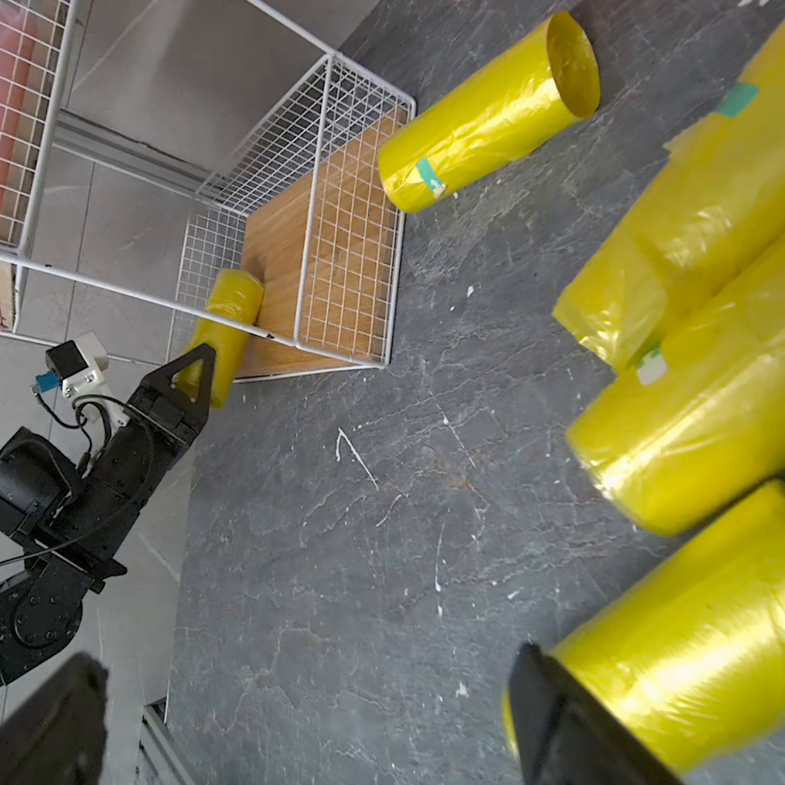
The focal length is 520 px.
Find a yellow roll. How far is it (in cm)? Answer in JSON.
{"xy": [535, 90], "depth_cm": 26.1}
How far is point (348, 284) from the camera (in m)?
0.430
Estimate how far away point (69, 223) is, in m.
0.742
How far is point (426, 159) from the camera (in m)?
0.323
